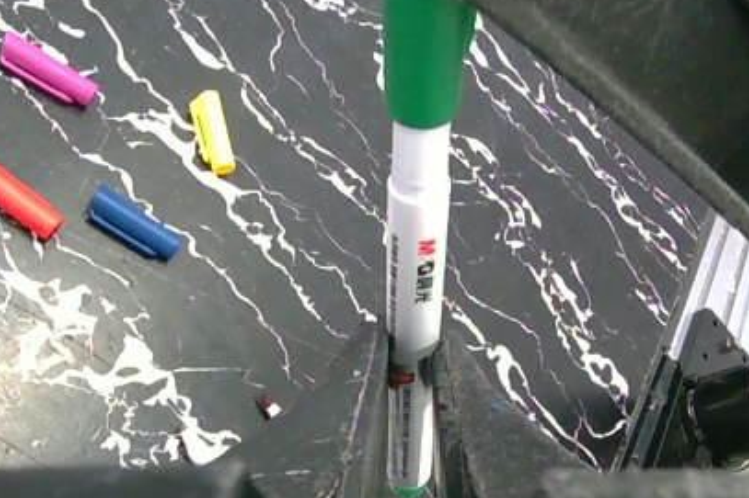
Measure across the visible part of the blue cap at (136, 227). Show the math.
Actual size ≈ 3.9 cm
Edges: (93, 199), (175, 252)
Apparent size = √((175 - 93)² + (252 - 199)²) = 98 px
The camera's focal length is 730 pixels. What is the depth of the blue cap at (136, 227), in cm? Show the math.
Distance = focal length × actual size / apparent size = 730 × 3.9 / 98 = 29.1 cm
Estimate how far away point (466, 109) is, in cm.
49.8
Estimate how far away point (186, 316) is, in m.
0.314
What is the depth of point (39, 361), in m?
0.271
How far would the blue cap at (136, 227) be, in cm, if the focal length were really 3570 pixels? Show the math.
Distance = focal length × actual size / apparent size = 3570 × 3.9 / 98 = 142.1 cm
